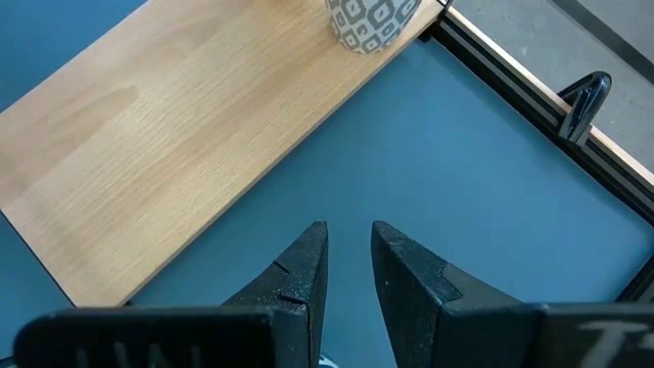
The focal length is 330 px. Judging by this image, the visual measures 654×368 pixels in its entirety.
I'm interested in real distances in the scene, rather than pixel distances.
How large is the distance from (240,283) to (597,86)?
371 mm

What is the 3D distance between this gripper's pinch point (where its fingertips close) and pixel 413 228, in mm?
216

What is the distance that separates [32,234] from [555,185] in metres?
0.46

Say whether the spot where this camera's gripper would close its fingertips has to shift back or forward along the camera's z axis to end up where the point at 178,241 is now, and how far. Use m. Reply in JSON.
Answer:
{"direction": "forward", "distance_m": 0.158}

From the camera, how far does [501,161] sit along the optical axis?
324 millimetres

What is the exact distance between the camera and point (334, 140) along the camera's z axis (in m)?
0.33

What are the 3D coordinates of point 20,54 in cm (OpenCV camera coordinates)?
(-34.3, -14.5, 36.9)

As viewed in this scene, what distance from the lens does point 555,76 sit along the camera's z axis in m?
1.26

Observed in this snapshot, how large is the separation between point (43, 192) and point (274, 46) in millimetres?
228

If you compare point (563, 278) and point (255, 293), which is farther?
point (563, 278)

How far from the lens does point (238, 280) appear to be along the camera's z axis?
306mm

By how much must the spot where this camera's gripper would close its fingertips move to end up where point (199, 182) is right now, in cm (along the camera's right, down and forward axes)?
(-11.6, -2.0, 16.6)

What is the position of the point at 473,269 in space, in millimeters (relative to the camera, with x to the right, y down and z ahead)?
(135, 78, 303)

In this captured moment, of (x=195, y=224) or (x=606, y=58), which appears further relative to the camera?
(x=606, y=58)

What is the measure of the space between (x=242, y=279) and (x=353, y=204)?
0.12 meters

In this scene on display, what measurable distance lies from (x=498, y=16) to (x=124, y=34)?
1437 millimetres

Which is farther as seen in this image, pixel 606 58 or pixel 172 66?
pixel 606 58

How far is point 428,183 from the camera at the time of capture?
0.32 m

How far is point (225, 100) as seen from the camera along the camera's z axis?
28.6 cm

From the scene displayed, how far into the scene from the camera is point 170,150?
0.28 metres

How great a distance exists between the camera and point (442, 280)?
0.224ft

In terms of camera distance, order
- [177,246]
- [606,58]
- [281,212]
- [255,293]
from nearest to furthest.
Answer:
1. [255,293]
2. [177,246]
3. [281,212]
4. [606,58]

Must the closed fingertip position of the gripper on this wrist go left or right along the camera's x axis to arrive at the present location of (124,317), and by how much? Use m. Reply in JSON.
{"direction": "left", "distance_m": 0.031}

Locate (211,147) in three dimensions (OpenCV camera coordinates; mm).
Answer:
(-97, -31, 280)

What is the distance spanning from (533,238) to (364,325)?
0.18m

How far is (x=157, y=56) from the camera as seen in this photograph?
0.29 meters

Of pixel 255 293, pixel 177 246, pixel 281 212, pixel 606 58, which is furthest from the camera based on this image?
pixel 606 58
